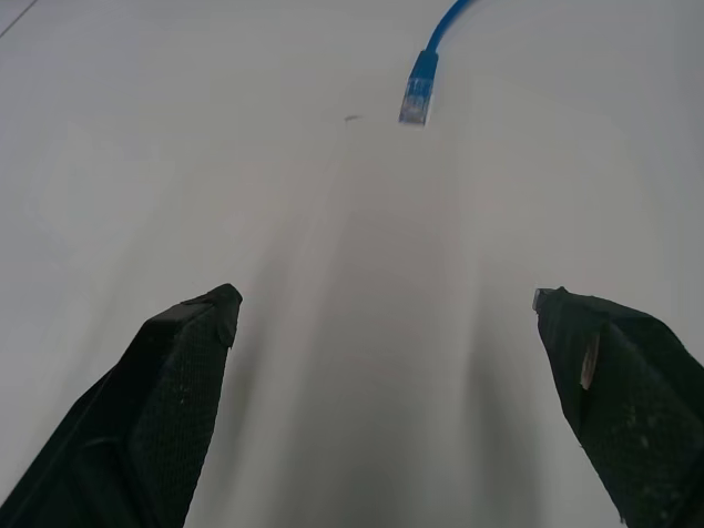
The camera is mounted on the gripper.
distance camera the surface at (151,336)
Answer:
The distance from the camera to the surface at (151,336) is 7.3 centimetres.
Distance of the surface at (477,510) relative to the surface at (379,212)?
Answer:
The estimated distance from the surface at (477,510) to the surface at (379,212) is 10.6 centimetres.
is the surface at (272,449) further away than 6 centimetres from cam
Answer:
yes
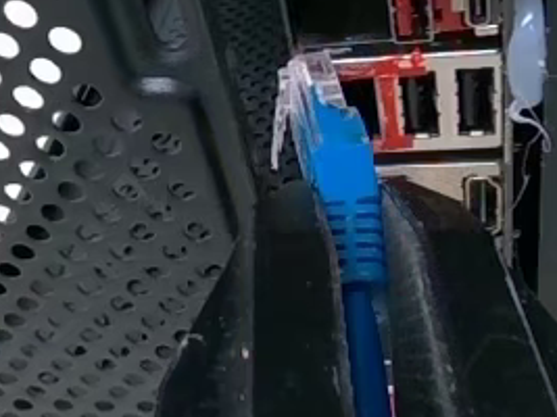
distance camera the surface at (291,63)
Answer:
The distance from the camera to the surface at (291,63) is 12.8 centimetres.
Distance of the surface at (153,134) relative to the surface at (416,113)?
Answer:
The estimated distance from the surface at (153,134) to the surface at (416,113) is 4.4 centimetres.
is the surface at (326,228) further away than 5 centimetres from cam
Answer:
yes
